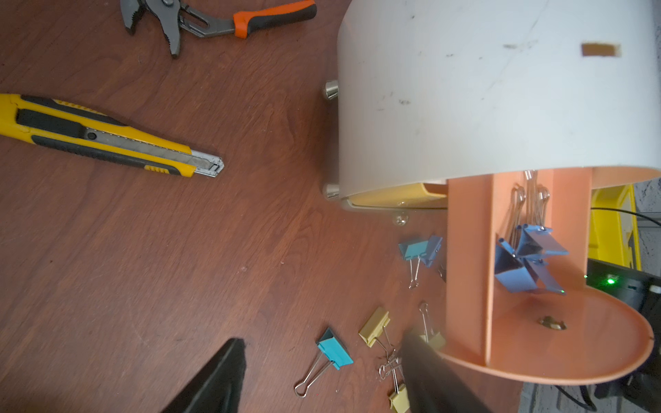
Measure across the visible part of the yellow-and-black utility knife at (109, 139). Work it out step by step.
Actual size ≈ 3.3 cm
Endpoints: (104, 160), (114, 120)
Apparent size = √((114 − 104)² + (160 − 120)²) = 41 px
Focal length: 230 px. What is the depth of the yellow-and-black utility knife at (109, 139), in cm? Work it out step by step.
Distance = focal length × actual size ÷ apparent size = 230 × 3.3 ÷ 41 = 18.5 cm
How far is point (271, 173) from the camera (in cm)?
27.9
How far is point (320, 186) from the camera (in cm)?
31.2
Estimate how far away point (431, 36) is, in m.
0.15
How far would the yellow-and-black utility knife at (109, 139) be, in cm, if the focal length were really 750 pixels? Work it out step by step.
Distance = focal length × actual size ÷ apparent size = 750 × 3.3 ÷ 41 = 60.4 cm
